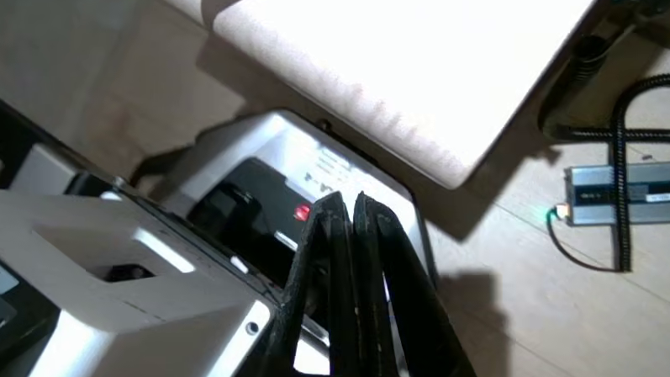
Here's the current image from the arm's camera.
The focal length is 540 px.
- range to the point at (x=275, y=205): 802 mm
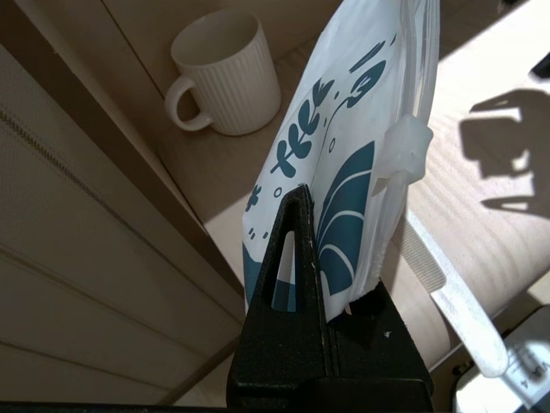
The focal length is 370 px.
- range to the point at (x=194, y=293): 850 mm
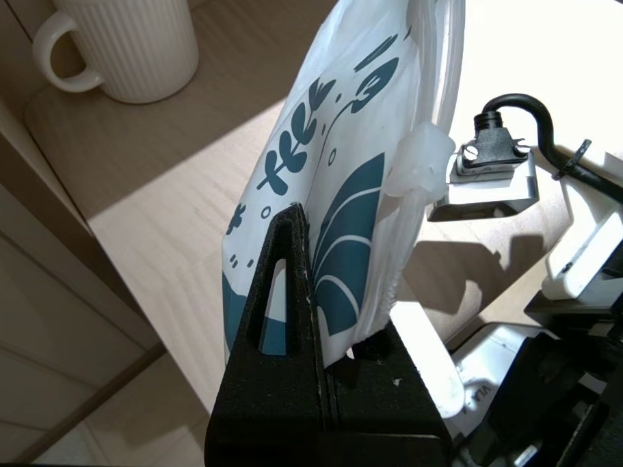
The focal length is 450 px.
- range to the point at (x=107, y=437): 1103 mm
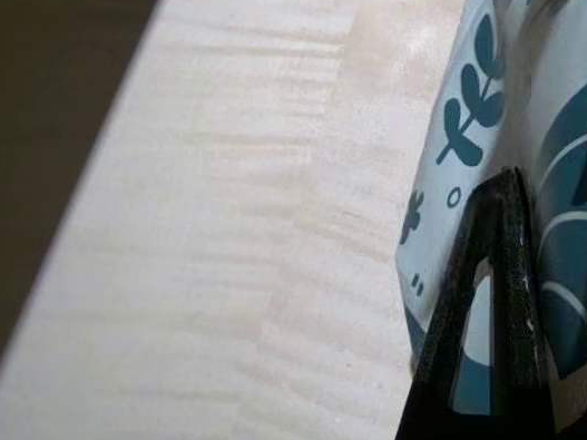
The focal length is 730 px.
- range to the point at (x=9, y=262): 269 mm
